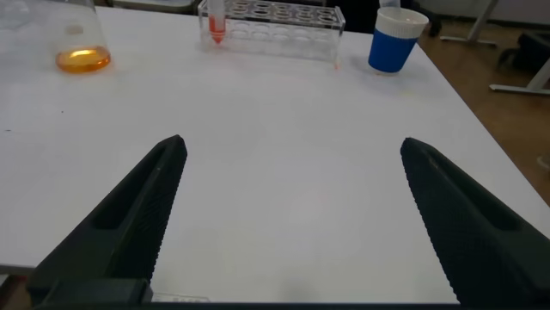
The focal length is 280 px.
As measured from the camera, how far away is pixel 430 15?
2.75 metres

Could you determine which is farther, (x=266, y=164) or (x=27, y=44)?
(x=27, y=44)

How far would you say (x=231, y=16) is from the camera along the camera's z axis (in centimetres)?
48.6

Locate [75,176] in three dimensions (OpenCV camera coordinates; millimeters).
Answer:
(-198, 18, 277)

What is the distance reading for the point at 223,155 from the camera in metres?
0.32

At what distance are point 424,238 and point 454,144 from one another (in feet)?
0.56

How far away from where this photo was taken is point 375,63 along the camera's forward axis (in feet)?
1.60

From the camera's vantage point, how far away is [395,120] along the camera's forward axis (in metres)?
0.39

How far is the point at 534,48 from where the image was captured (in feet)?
6.92

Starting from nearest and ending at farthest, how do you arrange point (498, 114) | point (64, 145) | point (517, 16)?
1. point (64, 145)
2. point (498, 114)
3. point (517, 16)

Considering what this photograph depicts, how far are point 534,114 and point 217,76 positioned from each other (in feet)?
7.55

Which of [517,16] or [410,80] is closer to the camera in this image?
[410,80]

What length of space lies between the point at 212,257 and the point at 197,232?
0.092 ft

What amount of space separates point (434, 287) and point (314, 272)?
0.325ft

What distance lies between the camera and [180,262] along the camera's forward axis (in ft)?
0.74

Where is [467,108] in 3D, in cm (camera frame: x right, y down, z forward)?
(30.3, -7.6, 42.8)

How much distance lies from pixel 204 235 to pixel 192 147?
116 millimetres

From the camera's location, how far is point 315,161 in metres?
0.32

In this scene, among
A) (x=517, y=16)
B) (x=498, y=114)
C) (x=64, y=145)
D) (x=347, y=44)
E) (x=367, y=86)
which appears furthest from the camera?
(x=517, y=16)

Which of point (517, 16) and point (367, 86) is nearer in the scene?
point (367, 86)

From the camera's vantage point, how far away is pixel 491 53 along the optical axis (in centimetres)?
252.7

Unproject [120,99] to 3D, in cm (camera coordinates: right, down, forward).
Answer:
(-20.7, -8.0, 37.7)

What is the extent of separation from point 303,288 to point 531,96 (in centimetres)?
263.7
